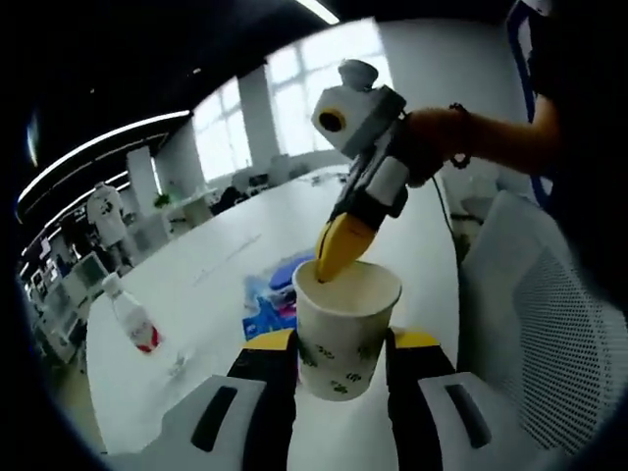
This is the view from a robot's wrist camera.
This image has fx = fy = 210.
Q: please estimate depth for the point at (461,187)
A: 1.9 m
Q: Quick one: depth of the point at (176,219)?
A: 3.5 m
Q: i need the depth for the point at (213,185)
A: 3.7 m
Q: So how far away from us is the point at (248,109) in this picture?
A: 2.6 m
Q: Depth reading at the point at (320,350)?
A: 0.1 m
